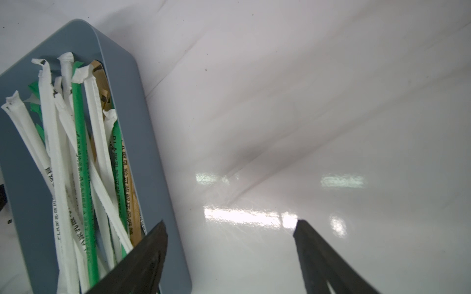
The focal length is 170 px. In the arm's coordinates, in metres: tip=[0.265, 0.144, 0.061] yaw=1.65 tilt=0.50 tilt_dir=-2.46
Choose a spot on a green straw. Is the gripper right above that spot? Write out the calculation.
Green straw: pixel (92, 262)
Where the gripper would land: (249, 203)
Error right in the image ≈ -0.135 m
Error up in the image ≈ -0.054 m
Image right, in the arm's axes = (cos(yaw), sin(yaw)) = (cos(1.65), sin(1.65)) = (-0.079, 0.997)
Image up, in the arm's axes = (-sin(yaw), cos(yaw)) = (-0.997, -0.079)
Move = error right * image right + error up * image up = -0.135 * (-0.079, 0.997) + (-0.054) * (-0.997, -0.079) = (0.065, -0.130) m
Target = tip + move = (0.265, 0.144) + (0.065, -0.130) = (0.330, 0.014) m
Length of the move = sqrt(0.065^2 + (-0.130)^2) = 0.145 m
Lined up (within 0.02 m)? 0.145 >= 0.02, so no
